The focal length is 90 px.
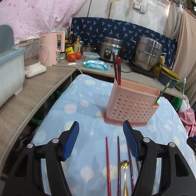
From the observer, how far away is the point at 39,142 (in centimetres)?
21.1

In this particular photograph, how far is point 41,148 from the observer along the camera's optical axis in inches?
2.60

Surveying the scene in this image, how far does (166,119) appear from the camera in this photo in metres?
0.387

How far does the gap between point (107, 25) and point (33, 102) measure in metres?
1.124

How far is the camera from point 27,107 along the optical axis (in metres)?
0.247

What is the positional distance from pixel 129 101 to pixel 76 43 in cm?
94.8

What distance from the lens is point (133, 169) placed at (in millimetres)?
193

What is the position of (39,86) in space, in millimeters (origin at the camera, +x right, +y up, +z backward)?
(-262, 52, -355)

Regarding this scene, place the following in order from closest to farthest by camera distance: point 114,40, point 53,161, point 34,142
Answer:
1. point 53,161
2. point 34,142
3. point 114,40

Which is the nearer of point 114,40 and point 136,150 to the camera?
point 136,150

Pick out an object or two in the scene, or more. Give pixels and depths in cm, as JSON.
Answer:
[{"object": "blue spotted cloth", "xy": [78, 105], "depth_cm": 35.7}, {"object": "pink holder", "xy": [132, 104], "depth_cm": 26.6}, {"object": "gold spoon", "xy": [125, 166], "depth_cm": 19.7}]

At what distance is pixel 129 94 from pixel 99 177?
23.9 centimetres

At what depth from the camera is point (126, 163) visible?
0.664ft

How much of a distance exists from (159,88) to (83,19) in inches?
45.87

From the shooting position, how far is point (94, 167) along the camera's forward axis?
0.193 m

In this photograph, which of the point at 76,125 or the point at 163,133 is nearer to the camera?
the point at 76,125

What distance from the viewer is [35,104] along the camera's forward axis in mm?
268

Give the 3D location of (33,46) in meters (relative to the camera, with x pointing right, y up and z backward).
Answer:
(-0.356, 0.282, -0.356)
